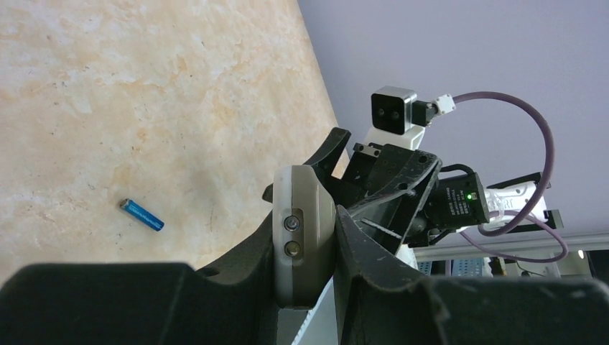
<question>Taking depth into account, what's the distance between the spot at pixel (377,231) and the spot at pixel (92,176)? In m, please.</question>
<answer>0.244</answer>
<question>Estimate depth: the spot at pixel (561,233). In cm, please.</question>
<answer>71.3</answer>
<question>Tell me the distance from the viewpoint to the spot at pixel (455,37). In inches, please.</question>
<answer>25.6</answer>
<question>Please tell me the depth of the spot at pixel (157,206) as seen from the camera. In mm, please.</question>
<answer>307</answer>
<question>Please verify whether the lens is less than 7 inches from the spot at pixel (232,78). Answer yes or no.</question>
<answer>No.</answer>
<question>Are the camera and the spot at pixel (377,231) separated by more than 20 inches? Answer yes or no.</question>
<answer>No.</answer>
